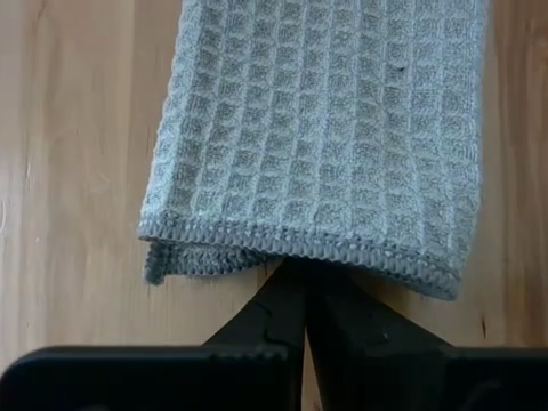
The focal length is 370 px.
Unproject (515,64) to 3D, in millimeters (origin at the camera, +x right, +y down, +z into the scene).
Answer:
(67, -39, 101)

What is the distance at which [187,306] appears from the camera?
0.107 meters

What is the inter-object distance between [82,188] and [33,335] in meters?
0.047

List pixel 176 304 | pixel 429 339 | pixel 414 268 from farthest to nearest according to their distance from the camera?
1. pixel 176 304
2. pixel 414 268
3. pixel 429 339

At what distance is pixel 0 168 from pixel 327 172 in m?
0.106

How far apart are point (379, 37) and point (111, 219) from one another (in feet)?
0.304

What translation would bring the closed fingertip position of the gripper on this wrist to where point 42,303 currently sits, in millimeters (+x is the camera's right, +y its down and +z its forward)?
(-82, 10, 4)

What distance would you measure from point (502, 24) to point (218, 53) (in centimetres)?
7.9

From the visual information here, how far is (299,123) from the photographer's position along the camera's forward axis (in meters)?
0.091

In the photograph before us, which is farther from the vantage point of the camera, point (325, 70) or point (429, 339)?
point (325, 70)

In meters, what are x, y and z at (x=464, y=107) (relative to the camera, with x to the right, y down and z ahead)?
(0.048, -0.025, 0.093)

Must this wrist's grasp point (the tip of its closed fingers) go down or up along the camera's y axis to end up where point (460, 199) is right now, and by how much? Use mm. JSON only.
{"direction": "up", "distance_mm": 22}

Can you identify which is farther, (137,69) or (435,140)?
(137,69)

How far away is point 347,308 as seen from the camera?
71mm

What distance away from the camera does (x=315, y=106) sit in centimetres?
9.2

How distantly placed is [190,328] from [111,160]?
0.185ft

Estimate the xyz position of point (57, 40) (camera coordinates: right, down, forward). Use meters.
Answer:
(-0.071, -0.054, 0.121)

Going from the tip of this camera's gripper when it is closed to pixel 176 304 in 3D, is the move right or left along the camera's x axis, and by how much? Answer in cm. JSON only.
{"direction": "left", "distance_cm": 3.9}

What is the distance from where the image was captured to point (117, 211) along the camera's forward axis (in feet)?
0.369

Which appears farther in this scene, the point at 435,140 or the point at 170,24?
the point at 170,24

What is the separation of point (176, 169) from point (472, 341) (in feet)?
0.288

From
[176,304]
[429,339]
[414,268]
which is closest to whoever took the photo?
[429,339]

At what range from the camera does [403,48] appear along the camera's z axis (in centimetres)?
9.7

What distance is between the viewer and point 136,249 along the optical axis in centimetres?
11.1

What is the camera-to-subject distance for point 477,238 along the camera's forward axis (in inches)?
3.86

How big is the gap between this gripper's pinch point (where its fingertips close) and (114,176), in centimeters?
6.7

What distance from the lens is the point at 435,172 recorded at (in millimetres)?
89
